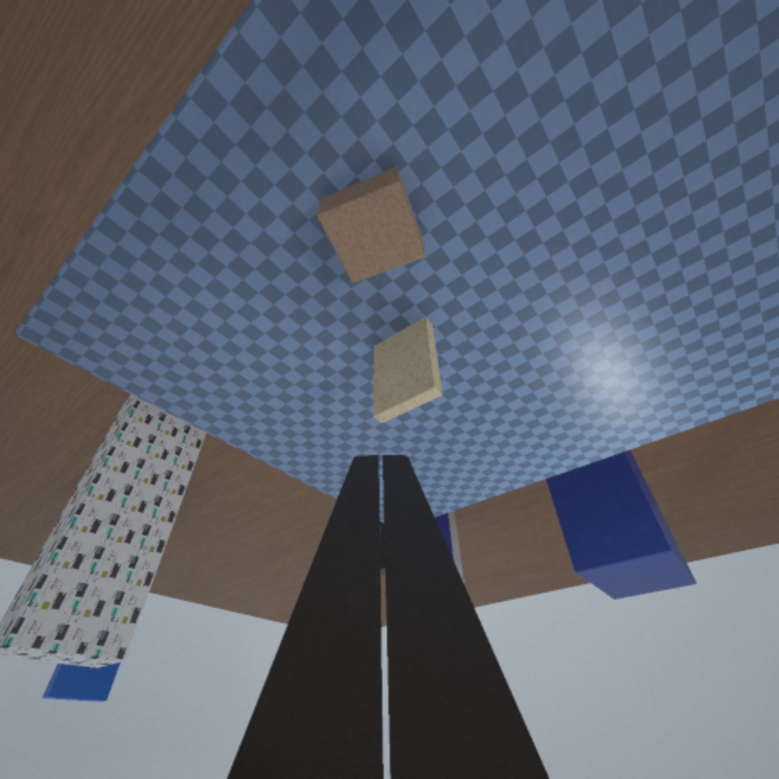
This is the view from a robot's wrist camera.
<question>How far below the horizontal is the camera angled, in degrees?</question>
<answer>42 degrees</answer>
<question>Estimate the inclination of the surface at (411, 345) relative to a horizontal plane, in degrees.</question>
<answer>90 degrees</answer>
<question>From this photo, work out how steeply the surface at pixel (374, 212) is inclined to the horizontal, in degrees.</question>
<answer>0 degrees</answer>
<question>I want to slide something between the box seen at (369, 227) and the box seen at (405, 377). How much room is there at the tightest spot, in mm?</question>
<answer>89 mm</answer>
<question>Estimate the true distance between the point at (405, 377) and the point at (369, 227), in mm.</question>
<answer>151 mm</answer>
